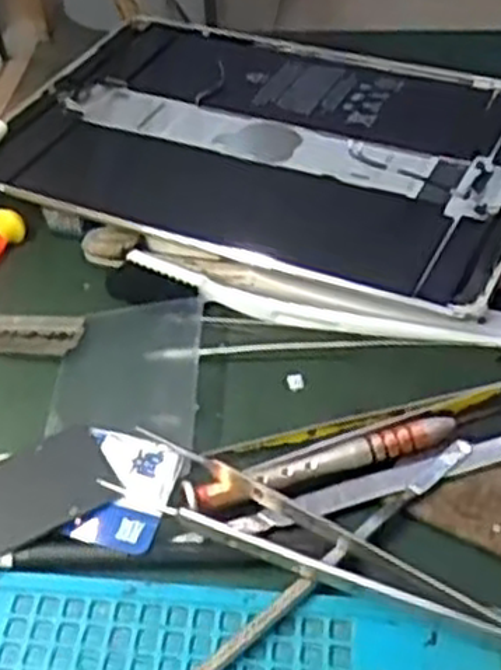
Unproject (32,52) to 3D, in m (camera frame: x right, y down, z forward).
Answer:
(-0.127, -0.164, 0.541)

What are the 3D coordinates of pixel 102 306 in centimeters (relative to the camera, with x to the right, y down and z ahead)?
(-6.0, -1.2, 37.9)

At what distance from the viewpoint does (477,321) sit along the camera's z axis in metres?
0.351

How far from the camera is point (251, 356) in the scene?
0.358 m

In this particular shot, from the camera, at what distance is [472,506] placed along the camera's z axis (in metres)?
0.304

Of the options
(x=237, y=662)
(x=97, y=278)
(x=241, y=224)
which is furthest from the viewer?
(x=241, y=224)

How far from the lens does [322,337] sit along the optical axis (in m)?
0.359

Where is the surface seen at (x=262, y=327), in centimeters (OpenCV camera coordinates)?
(0.4, -0.3, 36.7)

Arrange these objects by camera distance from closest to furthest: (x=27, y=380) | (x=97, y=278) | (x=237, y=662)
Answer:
1. (x=237, y=662)
2. (x=27, y=380)
3. (x=97, y=278)

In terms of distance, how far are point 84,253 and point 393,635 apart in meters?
0.207

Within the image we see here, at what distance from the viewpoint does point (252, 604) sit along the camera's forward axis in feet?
0.933

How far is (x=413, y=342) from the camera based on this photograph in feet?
1.162

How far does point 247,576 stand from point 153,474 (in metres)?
0.046

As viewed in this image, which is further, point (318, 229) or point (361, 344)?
point (318, 229)

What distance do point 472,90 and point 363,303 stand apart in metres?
0.163

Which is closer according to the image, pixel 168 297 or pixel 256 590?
pixel 256 590

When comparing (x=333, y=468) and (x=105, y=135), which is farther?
(x=105, y=135)

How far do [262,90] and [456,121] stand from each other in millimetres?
95

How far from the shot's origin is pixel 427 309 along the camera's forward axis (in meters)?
0.351

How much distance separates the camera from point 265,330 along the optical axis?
14.36 inches

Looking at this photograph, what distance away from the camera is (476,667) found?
0.269 metres

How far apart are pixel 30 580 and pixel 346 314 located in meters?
0.150

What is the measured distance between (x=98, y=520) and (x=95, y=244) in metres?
0.138
